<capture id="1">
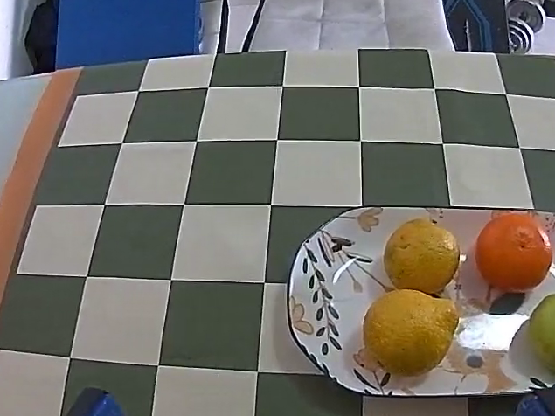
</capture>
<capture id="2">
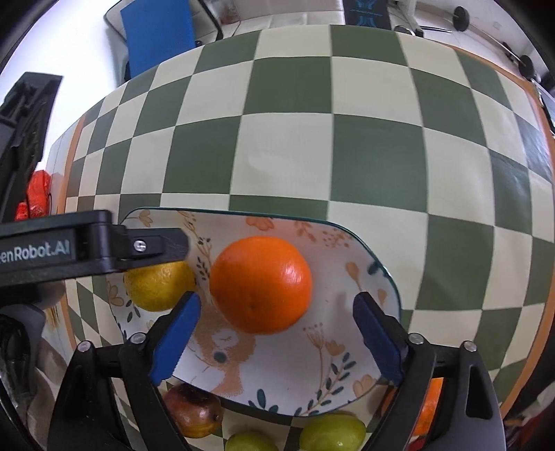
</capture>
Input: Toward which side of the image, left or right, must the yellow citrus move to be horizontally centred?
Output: right
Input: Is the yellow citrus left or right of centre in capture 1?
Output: right
